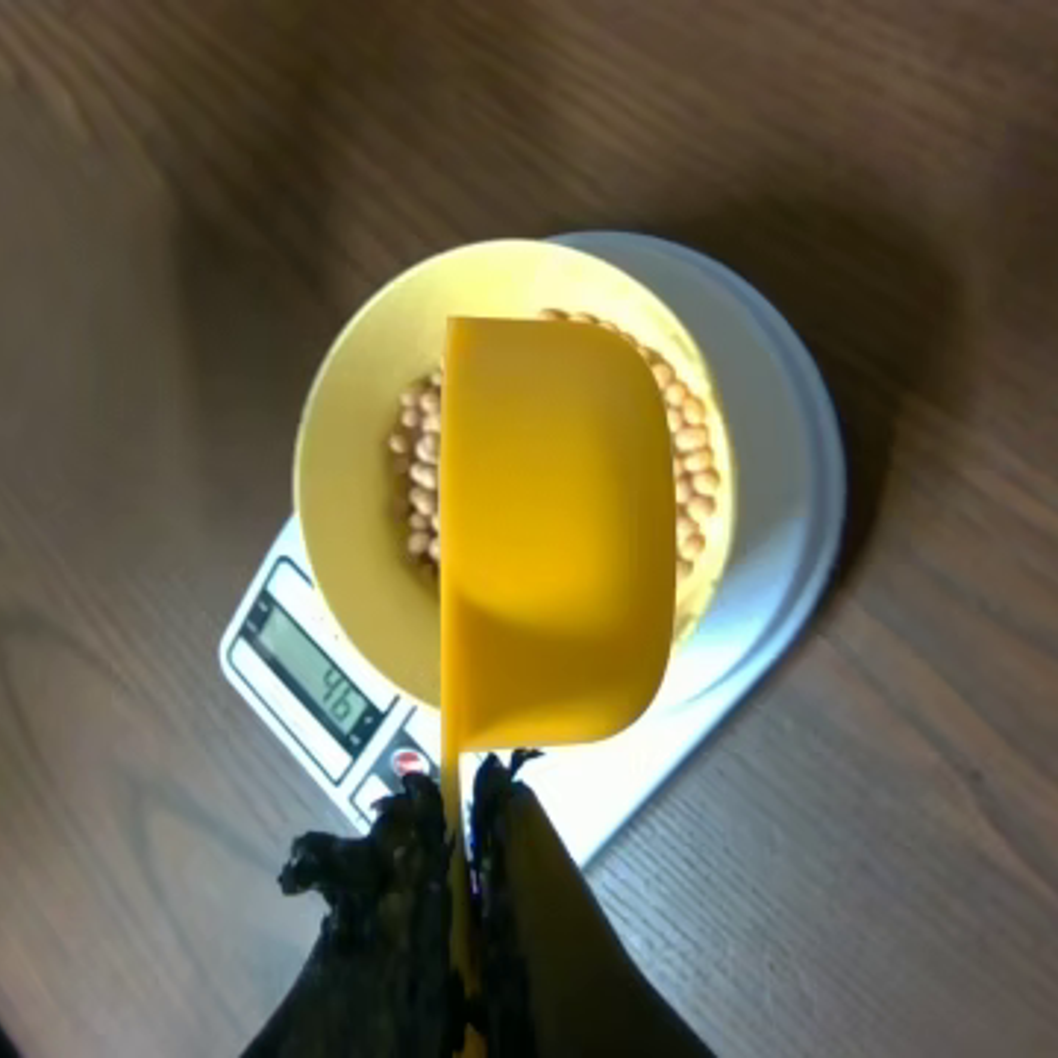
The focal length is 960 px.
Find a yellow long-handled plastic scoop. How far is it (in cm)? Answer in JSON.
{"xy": [568, 577], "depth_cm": 9.3}
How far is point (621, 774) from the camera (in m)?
0.282
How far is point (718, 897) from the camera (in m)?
0.292
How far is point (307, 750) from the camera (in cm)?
34.9
